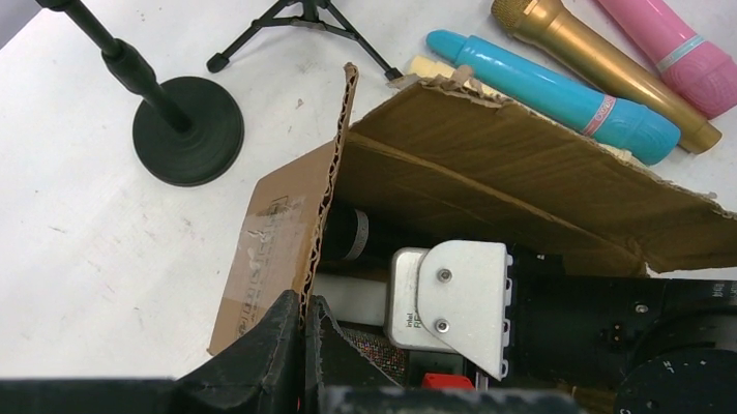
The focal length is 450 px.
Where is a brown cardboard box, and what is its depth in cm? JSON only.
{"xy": [464, 169], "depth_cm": 20.3}
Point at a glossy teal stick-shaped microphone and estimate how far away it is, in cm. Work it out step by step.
Position in the image: (605, 117)
Edge pixels: (429, 34), (673, 148)
Apparent span = √((673 − 429)² + (148 − 34)²) = 269 px
Physical span ≈ 23.6 cm
Depth = focal length × physical span ÷ apparent span = 450 × 23.6 ÷ 269 = 39.5 cm
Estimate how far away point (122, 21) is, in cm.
46.4
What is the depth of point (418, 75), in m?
0.421
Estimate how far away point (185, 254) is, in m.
0.434
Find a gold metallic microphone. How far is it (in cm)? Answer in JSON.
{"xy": [537, 20], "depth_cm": 40.2}
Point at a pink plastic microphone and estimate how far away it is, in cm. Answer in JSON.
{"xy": [699, 70], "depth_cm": 38.7}
